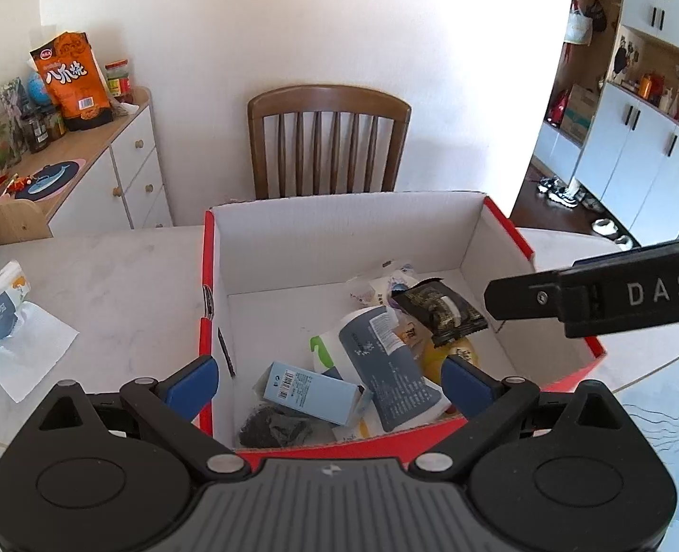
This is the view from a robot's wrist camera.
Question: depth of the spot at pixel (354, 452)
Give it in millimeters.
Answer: 164 mm

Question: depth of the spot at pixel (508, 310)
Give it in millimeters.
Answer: 135 mm

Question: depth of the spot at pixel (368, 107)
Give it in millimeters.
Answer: 908 mm

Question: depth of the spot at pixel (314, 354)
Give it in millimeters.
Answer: 287 mm

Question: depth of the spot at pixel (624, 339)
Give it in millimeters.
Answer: 356 mm

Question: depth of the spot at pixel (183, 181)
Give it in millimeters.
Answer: 1022 mm

